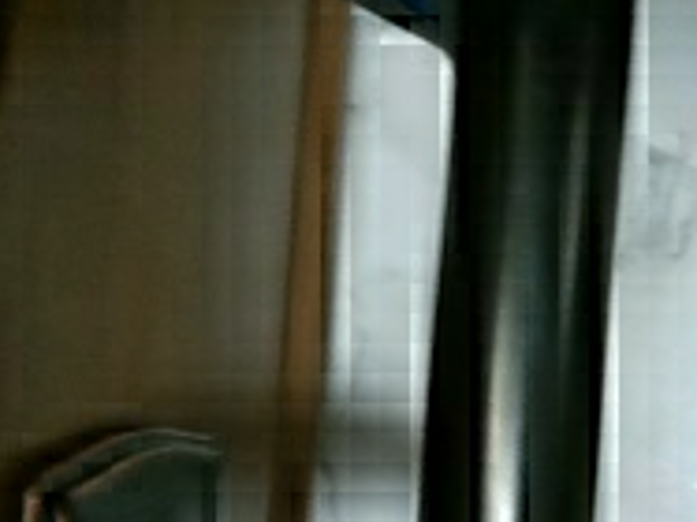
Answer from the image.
Q: I want to know how far the surface at (x=590, y=281) is from the camera. (in cm) A rough figure will do.
A: 13cm
Q: For this image, determine the depth of the surface at (x=493, y=508). (in cm) A rough figure will do.
A: 13cm
Q: Next: the surface at (x=583, y=460) or the surface at (x=322, y=255), which is closer to the camera?
A: The surface at (x=583, y=460)
